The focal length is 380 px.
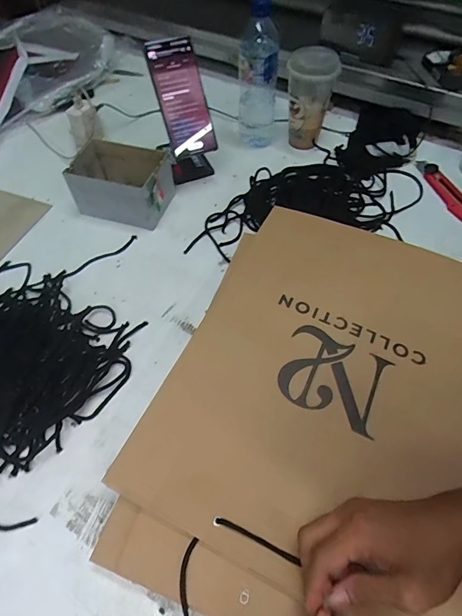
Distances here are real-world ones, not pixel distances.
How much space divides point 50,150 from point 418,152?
0.707 meters

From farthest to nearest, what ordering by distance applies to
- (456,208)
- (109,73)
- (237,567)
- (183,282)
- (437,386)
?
(109,73), (456,208), (183,282), (437,386), (237,567)

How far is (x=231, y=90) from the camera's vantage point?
872mm

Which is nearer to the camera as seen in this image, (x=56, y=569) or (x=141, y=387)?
(x=56, y=569)

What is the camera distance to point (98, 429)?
435 millimetres

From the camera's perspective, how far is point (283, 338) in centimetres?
45.7

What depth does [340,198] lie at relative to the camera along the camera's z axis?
0.624 metres

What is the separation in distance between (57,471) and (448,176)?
2.465 feet

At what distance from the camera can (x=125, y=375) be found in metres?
0.470

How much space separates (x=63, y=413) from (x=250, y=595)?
274mm

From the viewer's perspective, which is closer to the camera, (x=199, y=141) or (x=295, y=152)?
(x=199, y=141)

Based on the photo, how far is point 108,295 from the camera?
54.7 centimetres

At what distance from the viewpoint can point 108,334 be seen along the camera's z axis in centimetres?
50.4

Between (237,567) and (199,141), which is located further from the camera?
(199,141)

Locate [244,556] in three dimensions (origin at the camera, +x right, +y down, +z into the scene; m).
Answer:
(0.012, 0.219, 0.333)

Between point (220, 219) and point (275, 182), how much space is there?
127 millimetres

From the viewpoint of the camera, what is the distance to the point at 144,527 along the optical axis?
13.78 inches

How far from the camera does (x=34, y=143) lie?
76.0 centimetres

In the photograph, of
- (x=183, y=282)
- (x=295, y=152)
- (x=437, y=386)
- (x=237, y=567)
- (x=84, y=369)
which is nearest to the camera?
(x=237, y=567)

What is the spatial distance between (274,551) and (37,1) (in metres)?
1.809

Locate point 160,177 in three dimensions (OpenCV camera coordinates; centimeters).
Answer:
(-11.2, -20.6, 59.7)

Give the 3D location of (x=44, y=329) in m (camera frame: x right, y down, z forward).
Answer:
(-0.247, 0.028, 0.499)

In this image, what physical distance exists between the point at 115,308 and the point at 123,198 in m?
0.179
